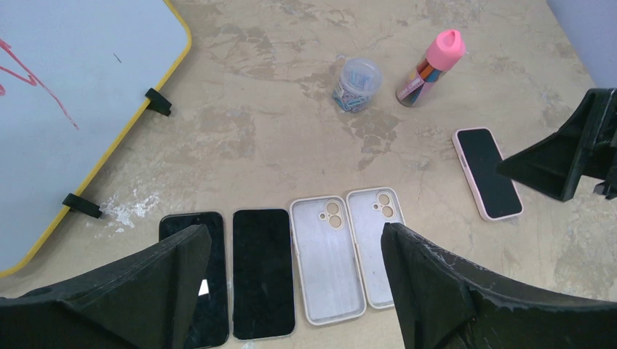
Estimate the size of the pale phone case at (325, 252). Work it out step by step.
Actual span ≈ 15.3 cm
Edges: (316, 197), (337, 321)
Apparent span = √((337 − 316)² + (321 − 197)²) = 126 px
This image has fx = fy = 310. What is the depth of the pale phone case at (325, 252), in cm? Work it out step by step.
Depth = focal length × actual span ÷ apparent span = 310 × 15.3 ÷ 126 = 37.6 cm
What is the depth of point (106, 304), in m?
0.07
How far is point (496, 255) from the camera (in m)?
0.45
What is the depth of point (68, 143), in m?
0.32
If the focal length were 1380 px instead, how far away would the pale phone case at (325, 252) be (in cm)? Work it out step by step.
Depth = focal length × actual span ÷ apparent span = 1380 × 15.3 ÷ 126 = 167.6 cm
